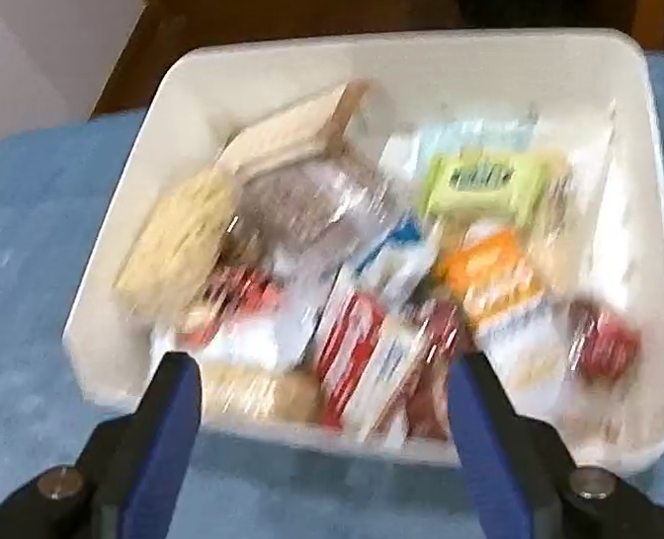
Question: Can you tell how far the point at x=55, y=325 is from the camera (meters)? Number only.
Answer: 0.435

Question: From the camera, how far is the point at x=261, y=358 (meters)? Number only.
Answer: 0.321

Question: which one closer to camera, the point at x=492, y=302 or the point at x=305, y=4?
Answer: point at x=492, y=302

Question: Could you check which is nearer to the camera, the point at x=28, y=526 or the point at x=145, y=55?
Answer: point at x=28, y=526

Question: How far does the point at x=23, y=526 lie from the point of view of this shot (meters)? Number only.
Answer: 0.070

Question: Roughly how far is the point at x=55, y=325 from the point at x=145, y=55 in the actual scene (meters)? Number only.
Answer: 1.390

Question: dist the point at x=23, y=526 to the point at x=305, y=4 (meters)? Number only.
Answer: 1.646

